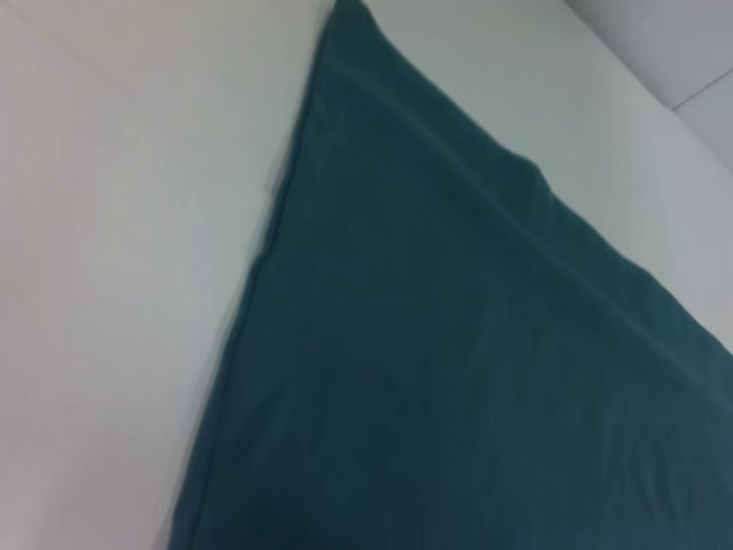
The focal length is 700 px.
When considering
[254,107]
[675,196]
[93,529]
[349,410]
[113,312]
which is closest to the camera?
[93,529]

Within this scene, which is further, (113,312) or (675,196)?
(675,196)

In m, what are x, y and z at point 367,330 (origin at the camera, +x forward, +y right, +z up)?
(0.310, 0.004, -0.023)

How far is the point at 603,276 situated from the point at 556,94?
20.2 centimetres

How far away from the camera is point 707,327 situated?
0.592 meters

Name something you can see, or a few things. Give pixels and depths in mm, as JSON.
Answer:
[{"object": "pale tabletop", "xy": [113, 229], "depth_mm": 250}, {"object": "shirt", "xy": [458, 366], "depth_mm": 341}]

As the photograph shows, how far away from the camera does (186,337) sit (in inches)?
9.76

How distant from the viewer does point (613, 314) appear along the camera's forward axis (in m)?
0.481

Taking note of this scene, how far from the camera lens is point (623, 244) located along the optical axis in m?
0.560

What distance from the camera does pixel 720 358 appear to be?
0.571m

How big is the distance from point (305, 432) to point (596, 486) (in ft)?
0.621

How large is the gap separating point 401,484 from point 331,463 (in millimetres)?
36

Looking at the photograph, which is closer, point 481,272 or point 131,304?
point 131,304

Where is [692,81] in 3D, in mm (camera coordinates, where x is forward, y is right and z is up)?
(834, 395, 234)

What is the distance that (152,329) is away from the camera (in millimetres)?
241

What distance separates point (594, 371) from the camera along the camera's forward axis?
427 millimetres

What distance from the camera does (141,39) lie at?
1.008ft

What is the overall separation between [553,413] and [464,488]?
96 millimetres
